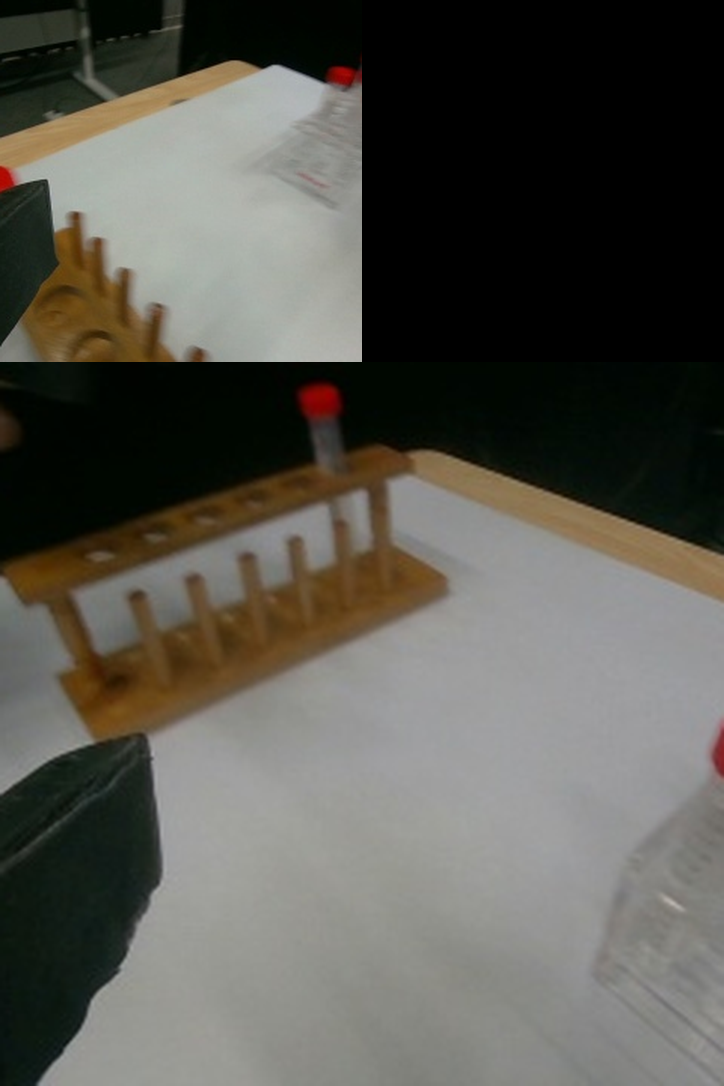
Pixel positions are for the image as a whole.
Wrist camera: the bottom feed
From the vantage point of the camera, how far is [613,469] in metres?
1.448

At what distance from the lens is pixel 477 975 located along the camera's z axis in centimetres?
24.6

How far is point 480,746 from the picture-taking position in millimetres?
336

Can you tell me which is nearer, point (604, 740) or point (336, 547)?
point (604, 740)

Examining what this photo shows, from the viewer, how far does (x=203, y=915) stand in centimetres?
27.7

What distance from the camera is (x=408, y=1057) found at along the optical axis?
0.744ft

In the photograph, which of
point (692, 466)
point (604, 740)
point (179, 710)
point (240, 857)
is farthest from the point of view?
point (692, 466)

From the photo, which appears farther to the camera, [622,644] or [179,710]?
[622,644]

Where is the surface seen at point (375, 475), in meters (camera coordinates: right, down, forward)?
(0.009, -0.152, 0.399)

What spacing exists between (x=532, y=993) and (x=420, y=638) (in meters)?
0.232

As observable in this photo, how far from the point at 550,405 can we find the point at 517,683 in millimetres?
1329

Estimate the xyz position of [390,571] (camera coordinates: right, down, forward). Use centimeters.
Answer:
(1.9, -9.7, 41.5)

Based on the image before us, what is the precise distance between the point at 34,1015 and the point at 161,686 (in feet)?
1.024

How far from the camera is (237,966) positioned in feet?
0.848

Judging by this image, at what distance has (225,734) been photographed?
35.9 cm

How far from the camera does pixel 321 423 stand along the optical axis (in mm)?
375

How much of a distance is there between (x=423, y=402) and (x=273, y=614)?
1290 mm
